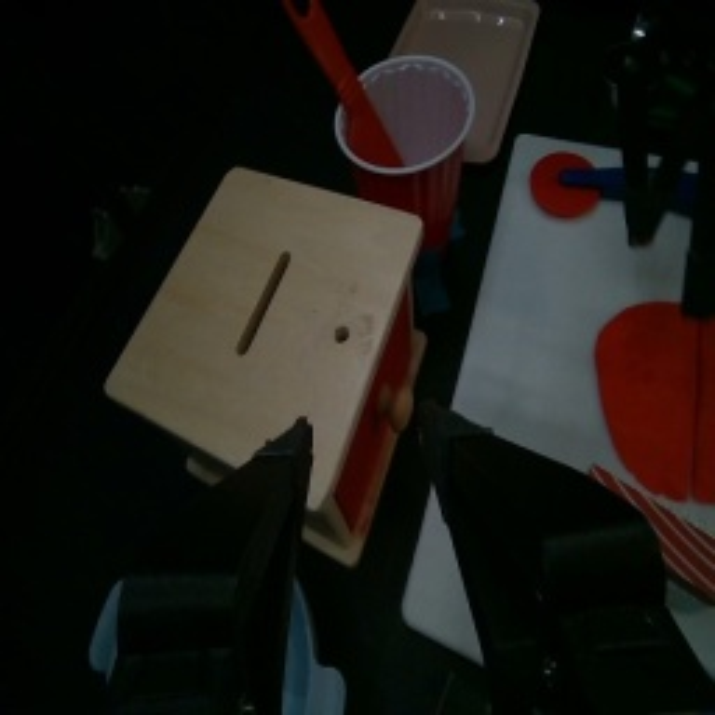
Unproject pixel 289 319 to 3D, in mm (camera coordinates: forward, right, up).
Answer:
(257, -41, 18)

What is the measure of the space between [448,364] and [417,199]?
0.104 meters

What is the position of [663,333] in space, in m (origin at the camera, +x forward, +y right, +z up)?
(0.329, 0.231, 0.015)

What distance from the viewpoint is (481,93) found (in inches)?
18.56

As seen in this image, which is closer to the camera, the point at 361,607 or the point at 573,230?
the point at 361,607

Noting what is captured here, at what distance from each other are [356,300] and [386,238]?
3.8 centimetres

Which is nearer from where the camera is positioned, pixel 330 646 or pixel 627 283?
pixel 330 646

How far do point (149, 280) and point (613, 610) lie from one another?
1.535 ft

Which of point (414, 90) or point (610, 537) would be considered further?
point (414, 90)

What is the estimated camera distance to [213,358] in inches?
10.06

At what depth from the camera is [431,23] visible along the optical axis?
1.754 ft

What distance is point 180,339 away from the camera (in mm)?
265

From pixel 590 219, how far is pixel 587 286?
0.184ft

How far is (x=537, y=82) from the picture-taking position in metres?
0.465

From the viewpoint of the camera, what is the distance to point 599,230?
0.380 meters

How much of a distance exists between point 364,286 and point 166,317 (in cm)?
12.6

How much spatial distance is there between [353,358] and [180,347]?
0.107m

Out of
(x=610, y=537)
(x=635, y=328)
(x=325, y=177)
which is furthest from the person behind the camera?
(x=325, y=177)

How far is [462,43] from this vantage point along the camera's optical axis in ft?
1.675

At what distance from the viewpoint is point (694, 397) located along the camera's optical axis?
304 mm

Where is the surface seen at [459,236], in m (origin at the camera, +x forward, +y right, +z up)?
(0.405, 0.093, 0.087)

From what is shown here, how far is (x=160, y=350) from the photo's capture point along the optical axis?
264 mm

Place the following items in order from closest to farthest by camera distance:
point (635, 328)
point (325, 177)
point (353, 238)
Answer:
point (353, 238)
point (635, 328)
point (325, 177)
